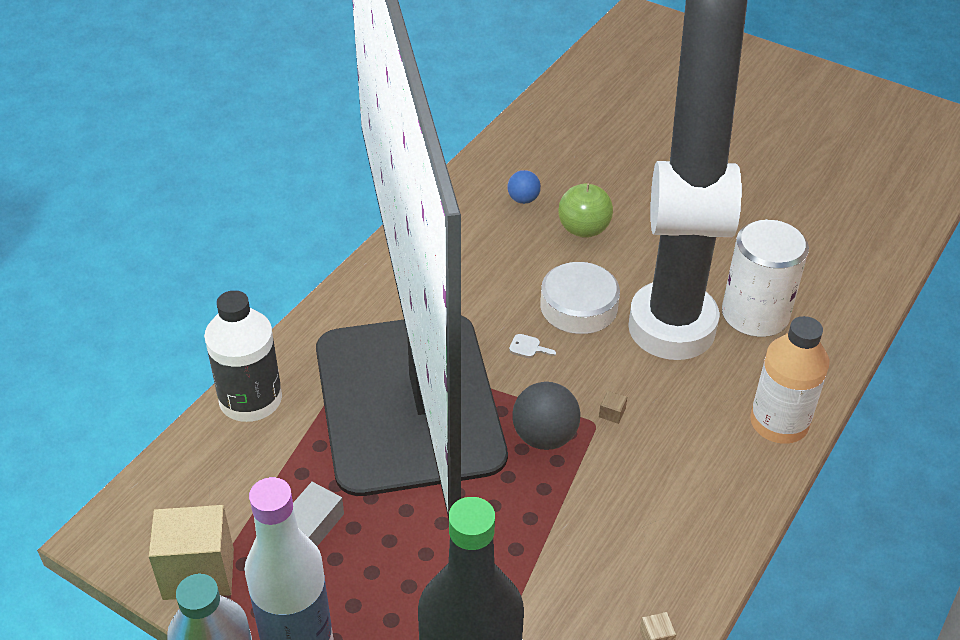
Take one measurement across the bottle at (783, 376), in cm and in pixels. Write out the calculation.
True size ≈ 5.7 cm
Endpoints: (762, 371), (821, 387)
Apparent size = √((821 − 762)² + (387 − 371)²) = 61 px
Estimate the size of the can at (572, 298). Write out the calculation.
True size ≈ 8.3 cm
Endpoints: (541, 298), (618, 298)
Apparent size = 618 − 541 = 77 px
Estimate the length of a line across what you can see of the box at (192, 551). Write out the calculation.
True size ≈ 7.7 cm
Endpoints: (149, 555), (233, 549)
Apparent size = √((233 − 149)² + (555 − 549)²) = 84 px
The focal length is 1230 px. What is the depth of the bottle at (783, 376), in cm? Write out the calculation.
Depth = focal length × true size / apparent size = 1230 × 5.7 / 61 = 114.9 cm
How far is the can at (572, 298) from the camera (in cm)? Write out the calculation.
Depth = focal length × true size / apparent size = 1230 × 8.3 / 77 = 132.6 cm
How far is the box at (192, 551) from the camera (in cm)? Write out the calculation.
Depth = focal length × true size / apparent size = 1230 × 7.7 / 84 = 112.8 cm
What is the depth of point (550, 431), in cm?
117.2
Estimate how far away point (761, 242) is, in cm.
126.9
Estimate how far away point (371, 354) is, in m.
1.288
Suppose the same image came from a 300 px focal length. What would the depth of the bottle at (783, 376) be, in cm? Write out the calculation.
Depth = focal length × true size / apparent size = 300 × 5.7 / 61 = 28.0 cm
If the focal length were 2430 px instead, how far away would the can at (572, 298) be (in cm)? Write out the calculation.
Depth = focal length × true size / apparent size = 2430 × 8.3 / 77 = 261.9 cm
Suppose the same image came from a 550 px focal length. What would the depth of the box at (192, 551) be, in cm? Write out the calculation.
Depth = focal length × true size / apparent size = 550 × 7.7 / 84 = 50.4 cm
